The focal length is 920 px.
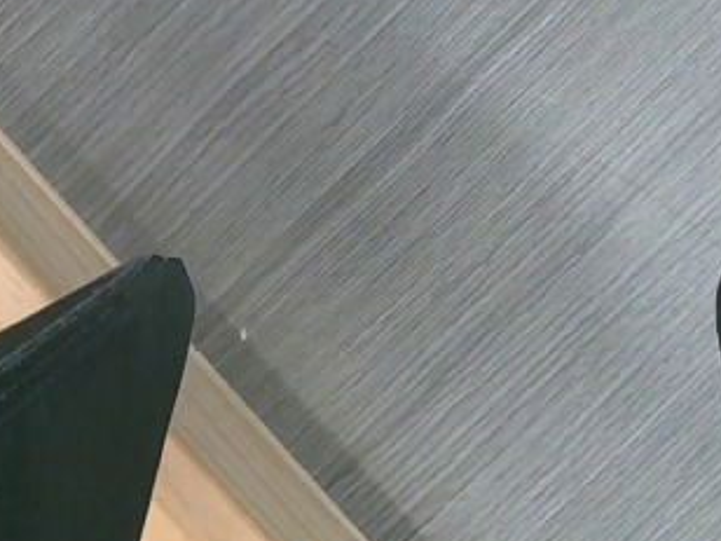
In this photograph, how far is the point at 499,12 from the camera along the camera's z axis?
288 millimetres

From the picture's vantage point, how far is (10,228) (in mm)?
276

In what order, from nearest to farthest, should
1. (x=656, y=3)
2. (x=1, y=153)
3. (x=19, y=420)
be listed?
(x=19, y=420)
(x=656, y=3)
(x=1, y=153)

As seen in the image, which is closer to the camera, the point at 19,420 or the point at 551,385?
the point at 19,420

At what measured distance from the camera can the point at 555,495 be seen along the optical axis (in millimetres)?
307

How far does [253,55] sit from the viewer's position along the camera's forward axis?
30.1cm

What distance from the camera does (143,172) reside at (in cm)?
31.1

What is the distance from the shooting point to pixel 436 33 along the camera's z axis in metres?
0.292

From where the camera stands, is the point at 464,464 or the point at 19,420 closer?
the point at 19,420

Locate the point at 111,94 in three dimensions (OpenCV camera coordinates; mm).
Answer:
(-81, -58, 309)

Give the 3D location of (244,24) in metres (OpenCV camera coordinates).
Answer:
(-0.038, -0.080, 0.300)

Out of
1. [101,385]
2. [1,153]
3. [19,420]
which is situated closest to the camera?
[19,420]

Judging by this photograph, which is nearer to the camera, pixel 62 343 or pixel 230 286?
pixel 62 343

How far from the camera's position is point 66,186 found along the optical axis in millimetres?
316

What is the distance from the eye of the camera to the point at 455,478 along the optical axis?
0.311 metres

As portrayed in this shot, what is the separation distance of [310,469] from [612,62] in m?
0.167

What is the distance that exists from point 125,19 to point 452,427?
0.564 ft

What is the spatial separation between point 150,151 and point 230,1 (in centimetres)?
5.6

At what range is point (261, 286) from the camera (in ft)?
1.021

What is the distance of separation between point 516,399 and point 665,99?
10.9 centimetres

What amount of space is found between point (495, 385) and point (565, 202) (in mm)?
64

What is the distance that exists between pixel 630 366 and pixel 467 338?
0.178ft

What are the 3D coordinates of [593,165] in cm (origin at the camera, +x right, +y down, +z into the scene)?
(7.5, -3.4, 29.0)
